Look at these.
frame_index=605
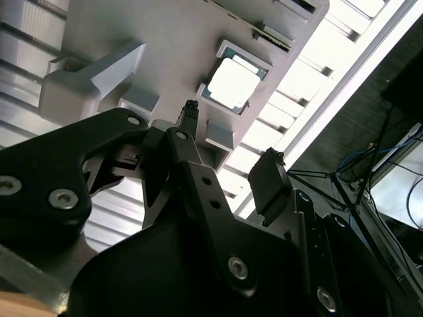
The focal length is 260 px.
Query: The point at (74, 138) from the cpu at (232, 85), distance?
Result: 21 cm.
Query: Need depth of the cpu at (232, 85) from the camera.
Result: 27 cm.
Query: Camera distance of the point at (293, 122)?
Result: 31 cm.
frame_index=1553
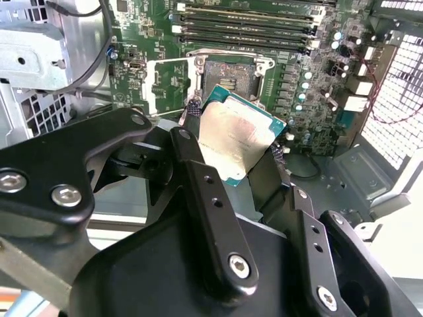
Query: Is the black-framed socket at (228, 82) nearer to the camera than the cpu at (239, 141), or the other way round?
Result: The cpu.
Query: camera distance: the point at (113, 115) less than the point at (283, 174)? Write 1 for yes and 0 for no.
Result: 1
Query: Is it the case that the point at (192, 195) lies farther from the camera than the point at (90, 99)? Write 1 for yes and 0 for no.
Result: 0
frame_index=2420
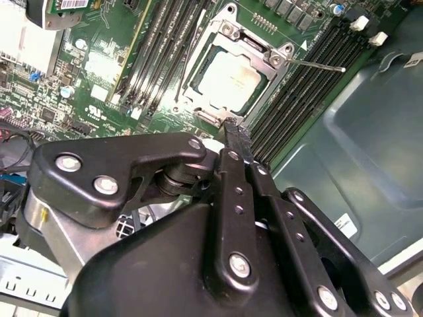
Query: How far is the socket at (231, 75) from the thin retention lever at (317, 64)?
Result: 7 cm.
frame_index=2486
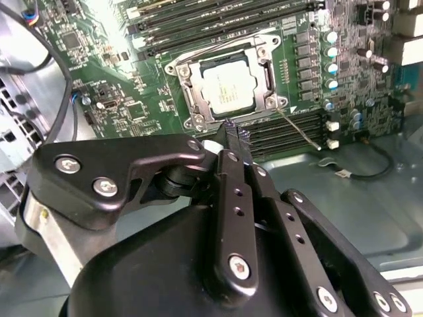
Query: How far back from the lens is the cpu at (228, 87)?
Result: 23 cm.
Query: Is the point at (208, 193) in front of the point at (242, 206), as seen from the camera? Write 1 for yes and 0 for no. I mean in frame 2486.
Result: 0
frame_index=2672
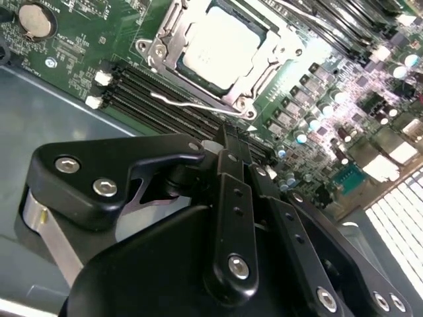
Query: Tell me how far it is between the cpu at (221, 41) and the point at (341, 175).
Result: 16 cm.
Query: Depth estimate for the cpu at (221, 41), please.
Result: 17 cm.
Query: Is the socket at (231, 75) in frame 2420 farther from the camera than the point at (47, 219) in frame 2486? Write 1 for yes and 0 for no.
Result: 1
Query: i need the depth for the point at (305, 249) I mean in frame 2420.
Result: 8 cm.
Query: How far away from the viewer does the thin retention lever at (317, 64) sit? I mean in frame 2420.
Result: 21 cm.
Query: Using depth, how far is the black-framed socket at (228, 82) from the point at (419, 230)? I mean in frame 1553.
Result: 25 cm.
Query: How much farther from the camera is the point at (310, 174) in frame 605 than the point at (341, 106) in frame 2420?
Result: 104 cm.
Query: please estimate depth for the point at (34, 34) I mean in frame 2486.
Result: 21 cm.
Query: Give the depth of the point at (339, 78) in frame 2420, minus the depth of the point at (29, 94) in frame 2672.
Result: 4 cm.
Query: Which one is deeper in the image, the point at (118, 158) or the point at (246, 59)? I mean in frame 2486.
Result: The point at (246, 59).
